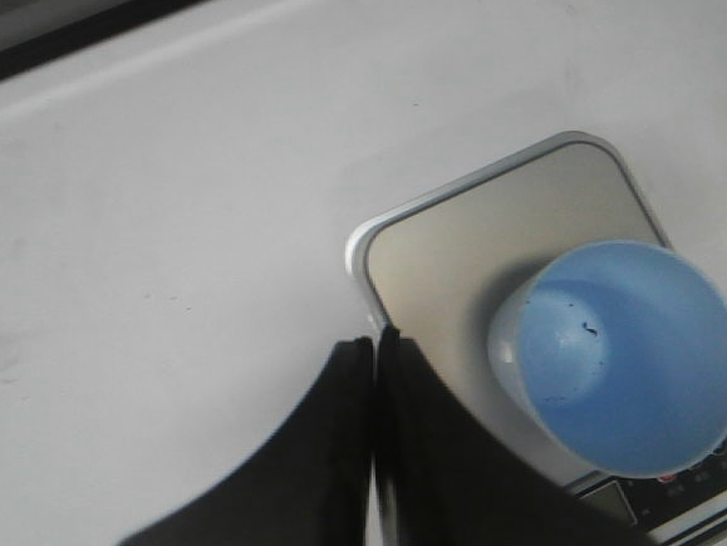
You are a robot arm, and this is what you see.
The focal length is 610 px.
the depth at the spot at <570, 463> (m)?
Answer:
It's 0.27 meters away.
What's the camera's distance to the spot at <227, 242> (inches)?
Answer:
Estimated at 13 inches.
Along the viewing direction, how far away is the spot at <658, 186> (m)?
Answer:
It's roughly 0.33 meters from the lens.
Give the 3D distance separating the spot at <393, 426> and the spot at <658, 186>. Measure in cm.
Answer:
That's roughly 28 centimeters.
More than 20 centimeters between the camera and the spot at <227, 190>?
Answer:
Yep
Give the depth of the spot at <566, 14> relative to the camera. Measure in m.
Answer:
Somewhere near 0.34 meters.
